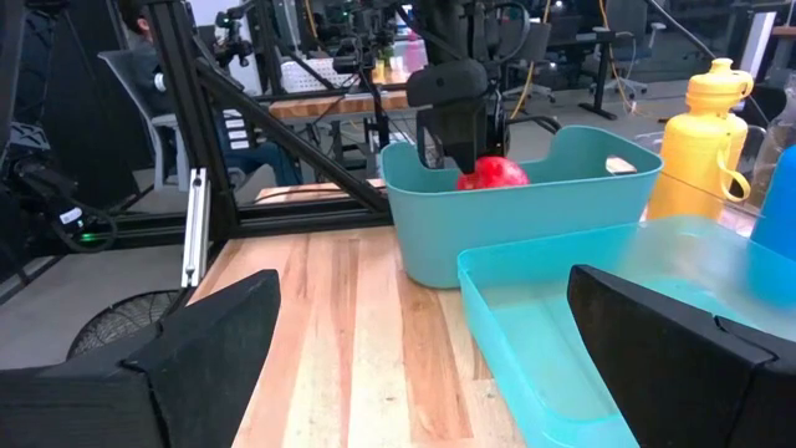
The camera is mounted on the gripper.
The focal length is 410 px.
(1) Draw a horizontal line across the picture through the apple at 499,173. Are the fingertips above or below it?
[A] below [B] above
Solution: A
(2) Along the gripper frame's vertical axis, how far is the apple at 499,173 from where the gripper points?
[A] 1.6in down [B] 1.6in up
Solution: A
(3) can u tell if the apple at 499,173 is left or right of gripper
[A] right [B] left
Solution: A
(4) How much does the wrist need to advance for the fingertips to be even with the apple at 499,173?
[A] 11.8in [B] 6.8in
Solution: A
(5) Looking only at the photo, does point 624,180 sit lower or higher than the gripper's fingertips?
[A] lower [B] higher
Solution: B
